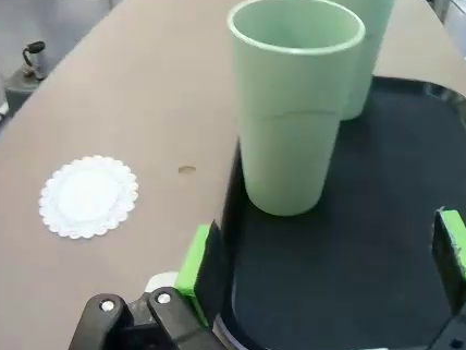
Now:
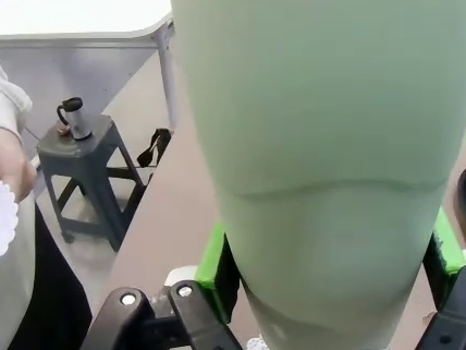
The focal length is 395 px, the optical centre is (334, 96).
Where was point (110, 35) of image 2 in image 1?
out of view
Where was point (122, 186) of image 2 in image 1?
hidden
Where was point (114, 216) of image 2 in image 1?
hidden
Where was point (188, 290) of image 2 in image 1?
on the gripper
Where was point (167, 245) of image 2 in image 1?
[42, 113]
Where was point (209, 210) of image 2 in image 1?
[75, 93]
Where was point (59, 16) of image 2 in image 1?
out of view
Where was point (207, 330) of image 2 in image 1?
on the gripper
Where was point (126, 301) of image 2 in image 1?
on the gripper
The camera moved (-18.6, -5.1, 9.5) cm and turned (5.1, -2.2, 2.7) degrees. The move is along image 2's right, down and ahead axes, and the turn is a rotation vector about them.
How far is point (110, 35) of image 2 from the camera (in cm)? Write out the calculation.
In image 1: out of view, so can't triangulate
Depth by eye ≈ 73.4 cm
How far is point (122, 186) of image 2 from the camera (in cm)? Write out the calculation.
In image 1: hidden, so can't triangulate
Depth by eye ≈ 146.1 cm
